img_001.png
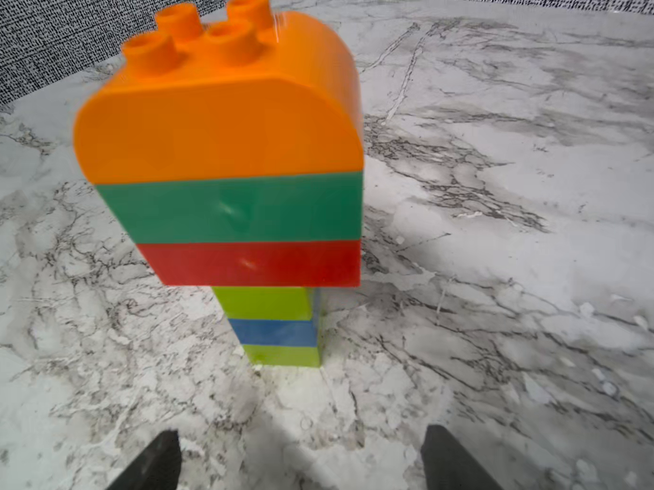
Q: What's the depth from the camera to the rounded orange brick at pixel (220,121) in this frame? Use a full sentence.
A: From where the picture was taken, the rounded orange brick at pixel (220,121) is about 5.9 cm away.
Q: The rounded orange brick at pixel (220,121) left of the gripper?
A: Yes.
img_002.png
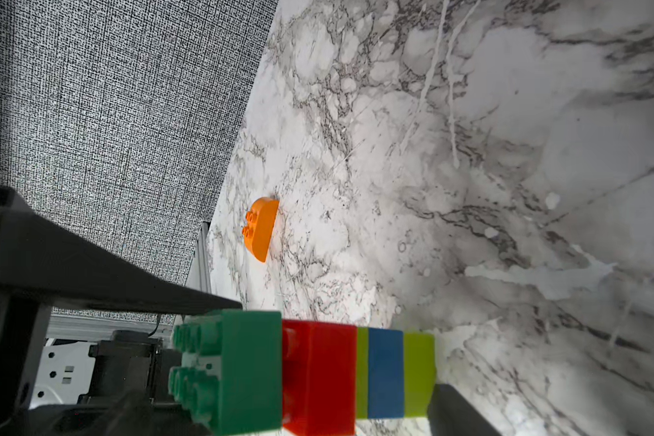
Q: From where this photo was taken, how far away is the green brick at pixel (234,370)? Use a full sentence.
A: The camera depth at the green brick at pixel (234,370) is 10.0 cm.
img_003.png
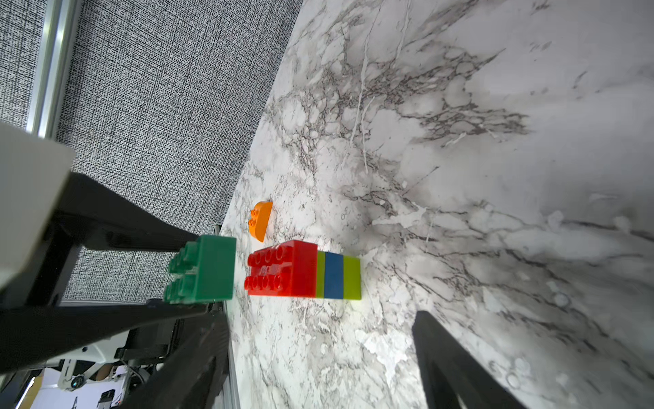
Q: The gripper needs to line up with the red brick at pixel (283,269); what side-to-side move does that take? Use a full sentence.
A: Relative to the jaws, the side-to-side position of the red brick at pixel (283,269) is 2.5 cm left.
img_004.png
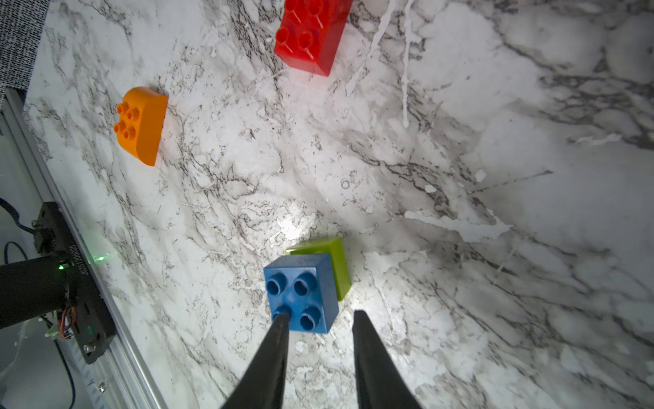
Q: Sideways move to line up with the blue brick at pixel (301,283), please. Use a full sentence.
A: Measured left/right from the fingertips, the blue brick at pixel (301,283) sits 0.9 cm left.
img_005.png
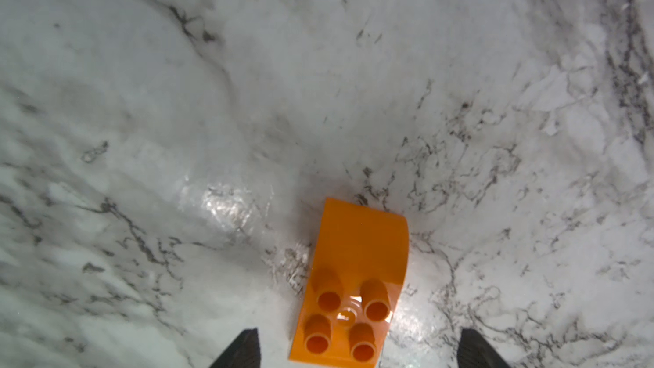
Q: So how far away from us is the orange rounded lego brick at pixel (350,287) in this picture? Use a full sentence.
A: From the viewpoint of this photo, the orange rounded lego brick at pixel (350,287) is 9.4 cm away.
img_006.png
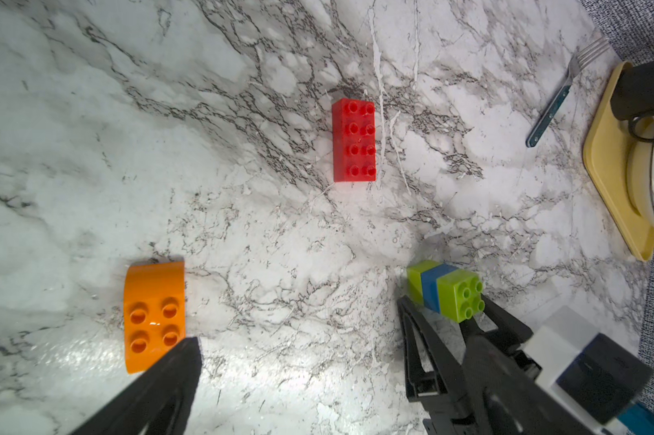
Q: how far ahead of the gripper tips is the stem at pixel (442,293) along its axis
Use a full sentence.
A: In the pointing direction, the distance still to close between the jaws and the stem at pixel (442,293) is 11.0 cm.
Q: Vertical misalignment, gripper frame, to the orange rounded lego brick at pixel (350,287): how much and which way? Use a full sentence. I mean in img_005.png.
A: In the gripper frame, the vertical correction needed to align with the orange rounded lego brick at pixel (350,287) is 1.6 cm up.
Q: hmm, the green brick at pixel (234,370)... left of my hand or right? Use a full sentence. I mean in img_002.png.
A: Compared with the jaws, the green brick at pixel (234,370) is off to the left.
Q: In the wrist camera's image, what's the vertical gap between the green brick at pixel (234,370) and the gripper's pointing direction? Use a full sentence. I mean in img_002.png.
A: Relative to where the jaws point in the wrist view, the green brick at pixel (234,370) is 0.5 cm up.
